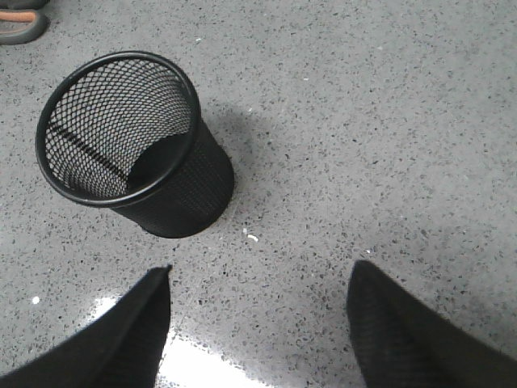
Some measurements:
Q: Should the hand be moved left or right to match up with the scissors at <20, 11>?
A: Hmm, left.
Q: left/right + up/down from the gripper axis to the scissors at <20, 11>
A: The gripper should go 222 millimeters to the left and 92 millimeters up.
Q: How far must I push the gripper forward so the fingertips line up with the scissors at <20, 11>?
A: Roughly 310 millimeters.
